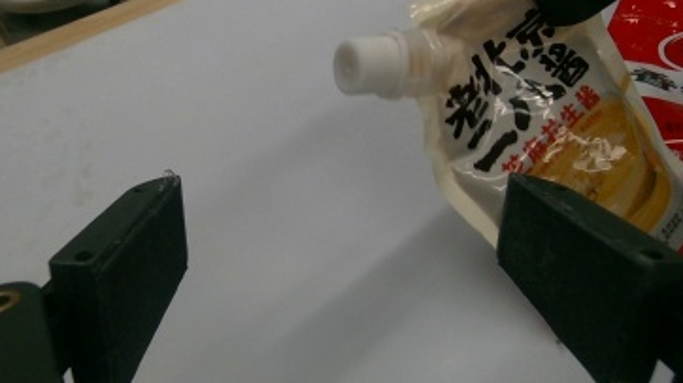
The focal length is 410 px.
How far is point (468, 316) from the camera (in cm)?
18.2
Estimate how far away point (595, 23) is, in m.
0.153
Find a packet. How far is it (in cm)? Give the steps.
Pixel: (521, 87)
Opposite edges: (454, 206), (616, 49)
Span in the image = √((616 − 454)² + (206 − 49)²) = 226 px
True span ≈ 8.9 cm
Depth = focal length × true span ÷ span in the image = 410 × 8.9 ÷ 226 = 16.1 cm
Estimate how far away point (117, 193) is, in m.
0.247
